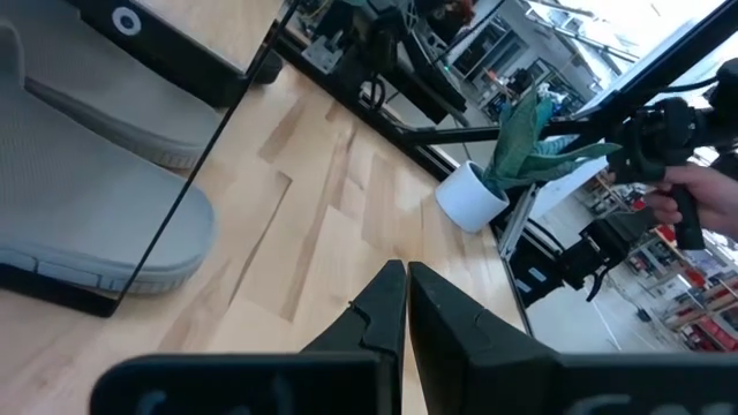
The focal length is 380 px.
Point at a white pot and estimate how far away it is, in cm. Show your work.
Position in the image: (473, 205)
Edge pixels: (448, 176), (490, 220)
Size in the image = sqrt((490 - 448)**2 + (220 - 176)**2) = 61 px
Actual size ~ 9.4 cm
Distance from the camera = focal length * actual size / size in the image = 380 * 9.4 / 61 = 58.6 cm
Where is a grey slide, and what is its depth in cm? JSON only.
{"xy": [88, 196], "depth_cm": 19.4}
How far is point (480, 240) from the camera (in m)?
0.60
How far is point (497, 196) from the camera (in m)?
0.59
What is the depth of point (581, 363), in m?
0.04
